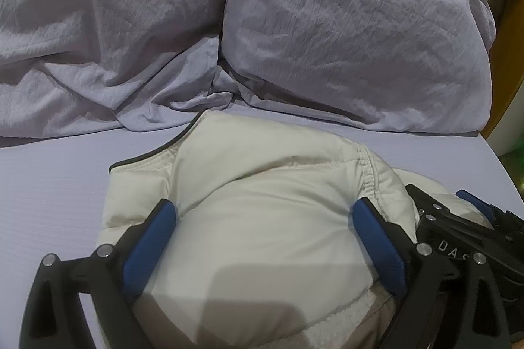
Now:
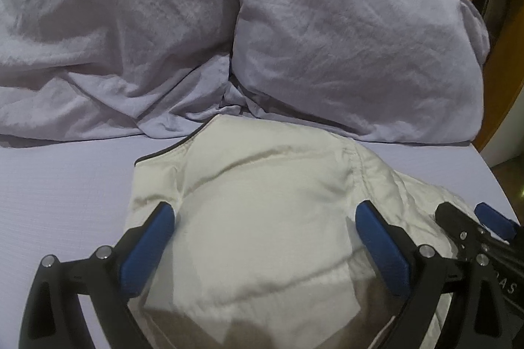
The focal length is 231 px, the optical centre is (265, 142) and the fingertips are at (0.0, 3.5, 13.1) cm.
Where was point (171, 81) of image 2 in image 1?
[153, 67]
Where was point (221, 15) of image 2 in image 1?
out of view
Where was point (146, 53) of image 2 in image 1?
[124, 36]
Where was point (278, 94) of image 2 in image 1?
[274, 77]
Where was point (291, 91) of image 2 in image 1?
[289, 74]
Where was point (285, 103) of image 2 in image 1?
[282, 88]
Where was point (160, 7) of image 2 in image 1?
out of view
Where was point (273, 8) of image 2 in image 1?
out of view
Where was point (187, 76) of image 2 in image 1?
[171, 61]
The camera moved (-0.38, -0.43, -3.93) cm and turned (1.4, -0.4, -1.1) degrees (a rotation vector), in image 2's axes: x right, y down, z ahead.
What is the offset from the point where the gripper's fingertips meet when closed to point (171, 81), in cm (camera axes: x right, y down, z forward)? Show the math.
Match in image 1: (153, 67)
Lens distortion: too large to triangulate
Depth by eye: about 28.1 cm
Right of the camera: about -12.5 cm
Down from the camera: about -8.1 cm
From the fingertips = (right, down, depth) - fingertips = (-12.5, -8.1, 28.1) - (0.0, 3.5, 13.1) = (-12.5, -11.6, 15.0) cm
Would the fingertips close on that exact spot? no
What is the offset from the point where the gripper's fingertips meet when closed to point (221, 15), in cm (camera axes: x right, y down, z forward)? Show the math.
Match in image 1: out of view, so can't triangulate
Depth by eye: about 27.3 cm
Right of the camera: about -6.0 cm
Down from the camera: about -17.2 cm
From the fingertips = (right, down, depth) - fingertips = (-6.0, -17.2, 27.3) - (0.0, 3.5, 13.1) = (-6.0, -20.7, 14.2) cm
Would the fingertips close on that exact spot? no
